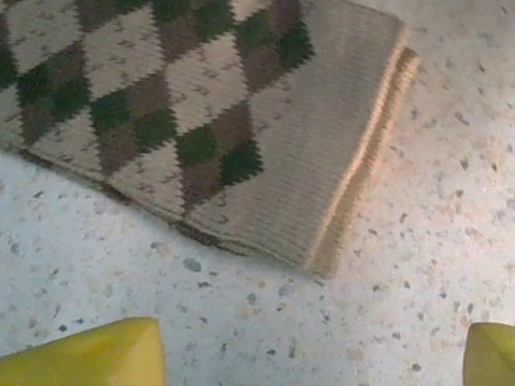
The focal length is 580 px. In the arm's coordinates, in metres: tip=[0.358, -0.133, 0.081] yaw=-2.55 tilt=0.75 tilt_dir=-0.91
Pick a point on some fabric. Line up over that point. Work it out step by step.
Fabric: pixel (223, 96)
Where the gripper would land: (329, 335)
Gap right in the image ≈ -0.031 m
Gap up in the image ≈ 0.068 m
Image right, in the arm's axes = (cos(yaw), sin(yaw)) = (cos(-2.55), sin(-2.55)) = (-0.830, -0.558)
Image up, in the arm's axes = (-sin(yaw), cos(yaw)) = (0.558, -0.830)
Move = gap right · image right + gap up · image up = -0.031 · (-0.830, -0.558) + 0.068 · (0.558, -0.830) = (0.064, -0.039) m
Goal = tip + move = (0.358, -0.133) + (0.064, -0.039) = (0.422, -0.172) m
Distance to move = √(0.064² + (-0.039)²) = 0.075 m
Already lined up (within 0.02 m)? 0.075 ≥ 0.02, so no
